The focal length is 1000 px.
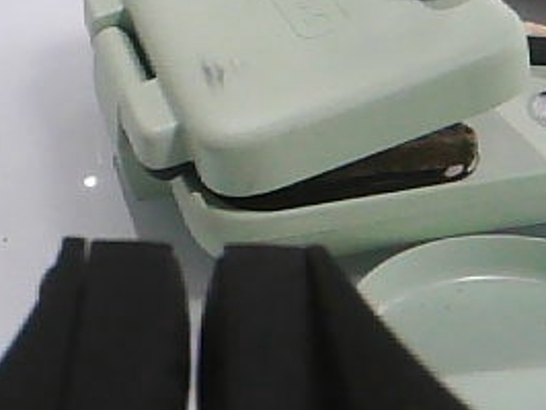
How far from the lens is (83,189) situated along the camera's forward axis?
0.57m

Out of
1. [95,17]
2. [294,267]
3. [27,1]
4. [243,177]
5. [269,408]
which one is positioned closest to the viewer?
[269,408]

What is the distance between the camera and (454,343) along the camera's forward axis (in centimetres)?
47.8

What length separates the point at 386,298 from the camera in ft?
1.60

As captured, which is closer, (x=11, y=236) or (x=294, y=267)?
(x=294, y=267)

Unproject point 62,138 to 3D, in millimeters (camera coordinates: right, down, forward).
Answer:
(-128, -40, 607)

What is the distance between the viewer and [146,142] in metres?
0.47

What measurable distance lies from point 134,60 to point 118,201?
0.08 meters

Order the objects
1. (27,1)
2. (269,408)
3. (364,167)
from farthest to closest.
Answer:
1. (27,1)
2. (364,167)
3. (269,408)

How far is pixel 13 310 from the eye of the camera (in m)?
0.49

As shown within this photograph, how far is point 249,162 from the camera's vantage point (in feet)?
1.45

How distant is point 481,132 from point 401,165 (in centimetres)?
6.1

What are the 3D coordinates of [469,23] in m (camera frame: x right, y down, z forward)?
(0.090, -0.083, 0.461)

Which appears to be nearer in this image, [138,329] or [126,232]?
[138,329]

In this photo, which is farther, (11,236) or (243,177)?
(11,236)

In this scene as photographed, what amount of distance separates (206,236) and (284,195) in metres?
0.04

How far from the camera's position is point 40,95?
644 mm

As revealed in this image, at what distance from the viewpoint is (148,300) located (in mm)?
103

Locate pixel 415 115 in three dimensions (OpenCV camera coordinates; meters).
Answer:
(0.064, -0.040, 0.454)

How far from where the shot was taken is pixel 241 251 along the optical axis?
11.6cm

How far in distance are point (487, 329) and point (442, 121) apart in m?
0.10

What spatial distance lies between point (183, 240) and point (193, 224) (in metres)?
0.05

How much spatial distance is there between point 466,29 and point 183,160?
5.66 inches
